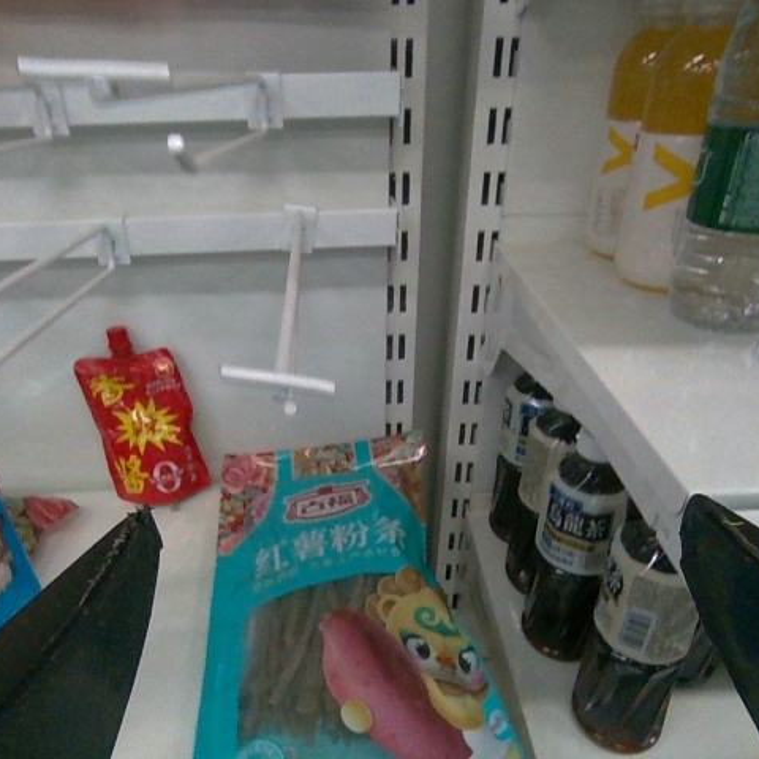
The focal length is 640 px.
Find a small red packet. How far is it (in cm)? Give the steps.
Position in the image: (135, 391)
Edges: (112, 327), (172, 502)
Size in pixels = √((172 − 112)² + (502 − 327)²) = 185 px
Physical size ≈ 17.5 cm
Distance = focal length × physical size ÷ size in pixels = 640 × 17.5 ÷ 185 = 60.5 cm
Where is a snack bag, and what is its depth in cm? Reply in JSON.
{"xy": [342, 657], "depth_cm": 41.2}
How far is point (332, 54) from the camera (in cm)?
46.5
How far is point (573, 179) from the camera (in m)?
0.525
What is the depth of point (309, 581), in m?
0.477
